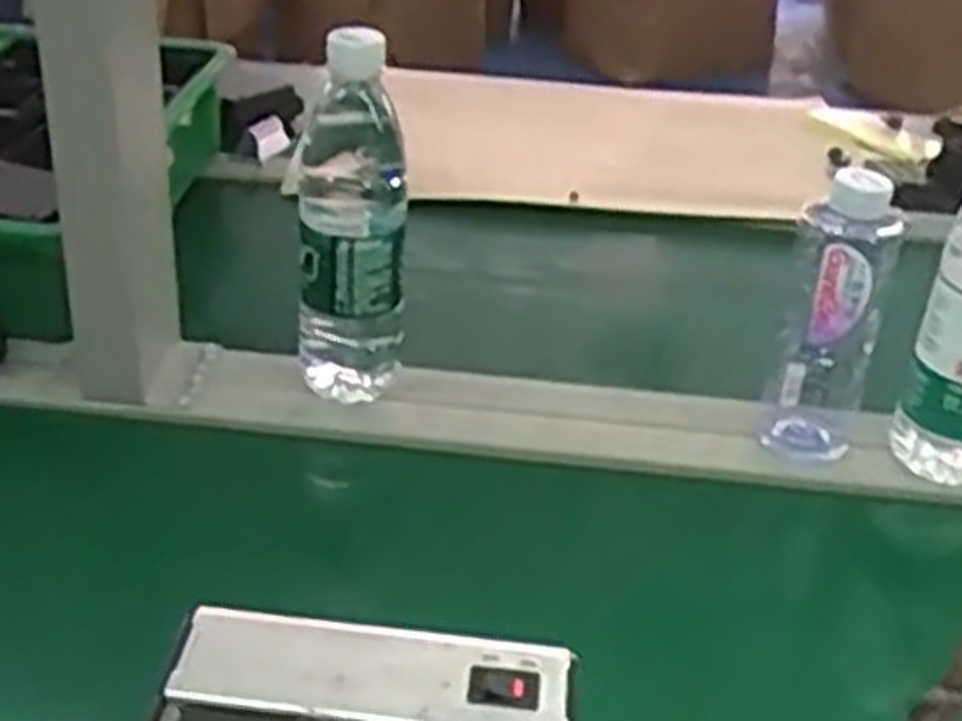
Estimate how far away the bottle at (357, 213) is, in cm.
74.4
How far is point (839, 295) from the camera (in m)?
0.696
